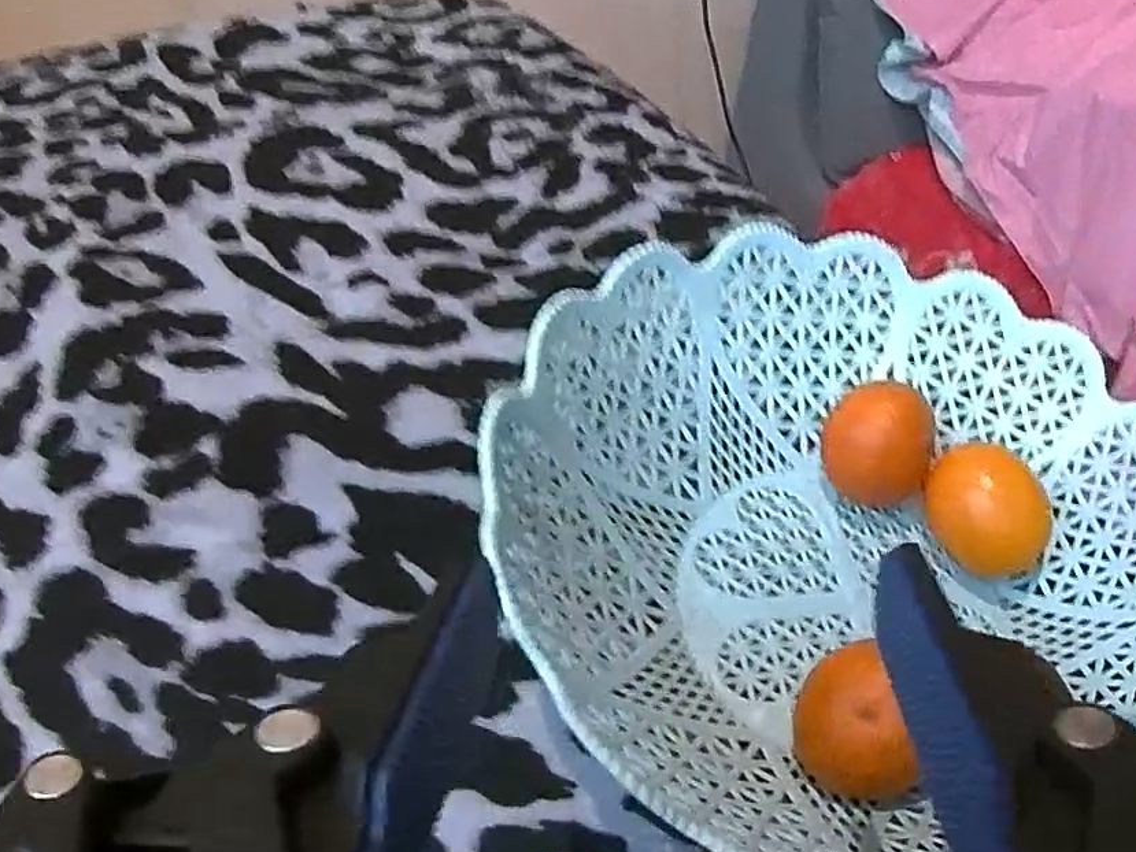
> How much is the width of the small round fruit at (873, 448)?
0.035 m
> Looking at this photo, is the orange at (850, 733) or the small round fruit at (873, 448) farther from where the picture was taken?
The small round fruit
